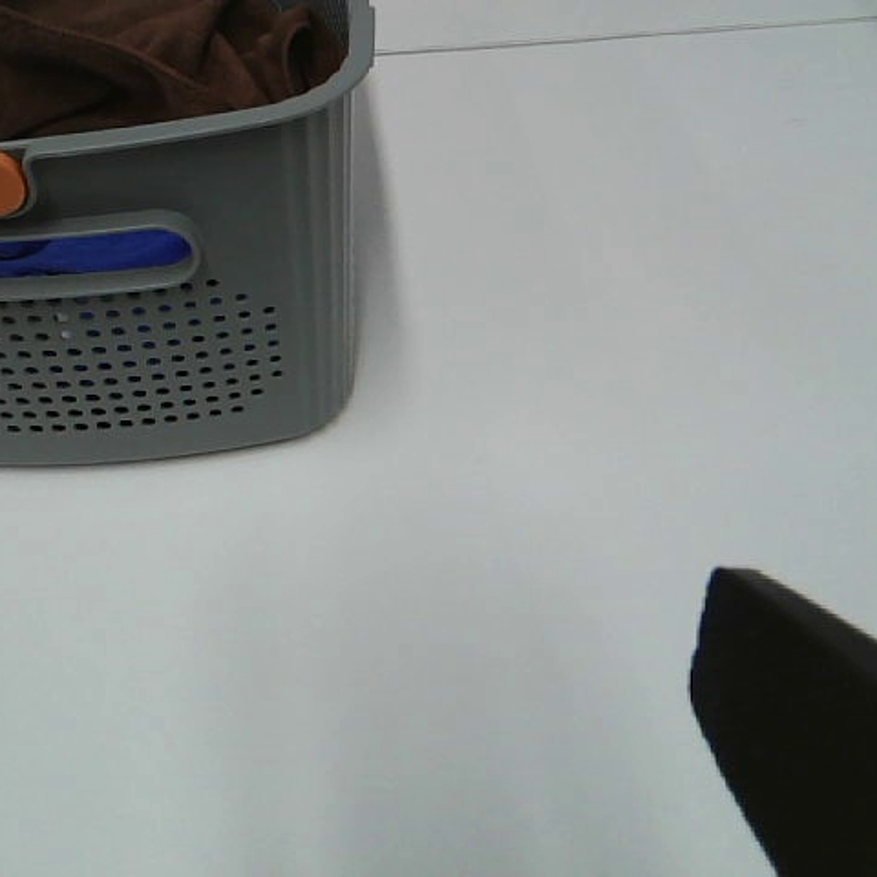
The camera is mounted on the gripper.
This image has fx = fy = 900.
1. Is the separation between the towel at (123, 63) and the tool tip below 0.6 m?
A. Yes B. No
A.
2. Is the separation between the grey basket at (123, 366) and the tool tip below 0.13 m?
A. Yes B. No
B.
